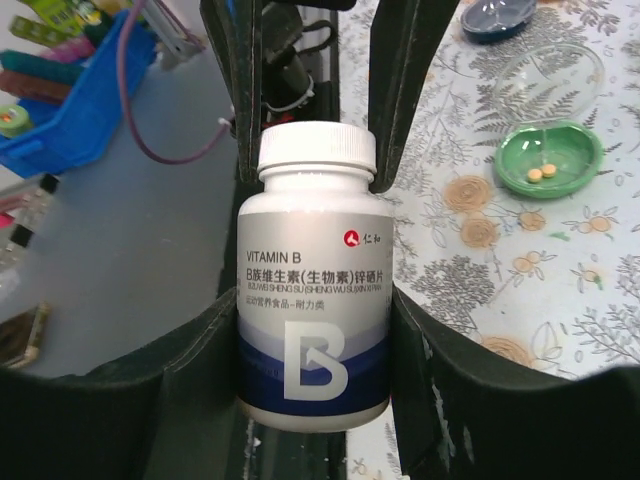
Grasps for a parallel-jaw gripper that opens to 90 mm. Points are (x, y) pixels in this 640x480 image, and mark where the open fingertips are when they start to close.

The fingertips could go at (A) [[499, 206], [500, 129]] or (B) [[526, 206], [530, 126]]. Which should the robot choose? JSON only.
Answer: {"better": "B", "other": "slips"}

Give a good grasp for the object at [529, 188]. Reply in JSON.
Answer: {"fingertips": [[486, 167], [612, 164]]}

